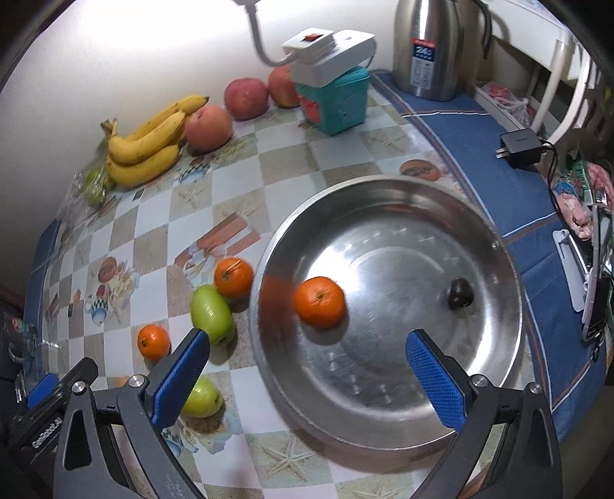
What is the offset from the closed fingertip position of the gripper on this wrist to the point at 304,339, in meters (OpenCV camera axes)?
(-0.003, 0.025, 0.058)

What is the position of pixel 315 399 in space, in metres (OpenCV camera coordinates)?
(0.007, 0.101, 0.156)

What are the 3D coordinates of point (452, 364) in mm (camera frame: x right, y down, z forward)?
(57, 39, 73)

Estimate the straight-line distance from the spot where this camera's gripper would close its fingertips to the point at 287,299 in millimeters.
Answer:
67

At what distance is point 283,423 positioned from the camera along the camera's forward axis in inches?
6.38

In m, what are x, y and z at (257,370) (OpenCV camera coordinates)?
(-0.041, 0.090, 0.183)

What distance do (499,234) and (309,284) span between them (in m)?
0.178

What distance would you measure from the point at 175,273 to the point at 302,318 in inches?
6.14

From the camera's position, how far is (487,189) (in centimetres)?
21.3

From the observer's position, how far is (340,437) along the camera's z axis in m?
0.127

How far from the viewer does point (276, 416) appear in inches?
6.51

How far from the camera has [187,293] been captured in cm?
22.0

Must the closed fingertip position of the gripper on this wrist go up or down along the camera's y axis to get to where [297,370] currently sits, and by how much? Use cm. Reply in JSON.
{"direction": "down", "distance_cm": 4.5}

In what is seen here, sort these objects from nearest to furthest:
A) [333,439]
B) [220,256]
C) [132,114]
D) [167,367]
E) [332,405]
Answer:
[167,367] < [333,439] < [332,405] < [220,256] < [132,114]

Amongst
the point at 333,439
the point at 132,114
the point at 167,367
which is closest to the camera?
the point at 167,367

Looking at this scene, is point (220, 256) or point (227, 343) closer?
point (227, 343)

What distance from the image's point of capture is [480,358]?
0.493ft

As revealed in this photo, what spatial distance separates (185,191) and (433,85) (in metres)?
0.429

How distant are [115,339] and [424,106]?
0.562m

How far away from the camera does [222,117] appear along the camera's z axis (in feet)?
0.870

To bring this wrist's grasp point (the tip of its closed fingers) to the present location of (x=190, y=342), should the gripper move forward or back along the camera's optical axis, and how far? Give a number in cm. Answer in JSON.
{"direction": "back", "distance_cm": 4.0}

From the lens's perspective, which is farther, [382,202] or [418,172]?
[418,172]

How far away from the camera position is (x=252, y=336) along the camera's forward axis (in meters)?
0.163

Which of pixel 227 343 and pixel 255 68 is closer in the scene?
pixel 227 343

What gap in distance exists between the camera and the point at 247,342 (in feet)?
0.635

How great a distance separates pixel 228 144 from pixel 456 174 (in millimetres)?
310

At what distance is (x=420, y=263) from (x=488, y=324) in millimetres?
89
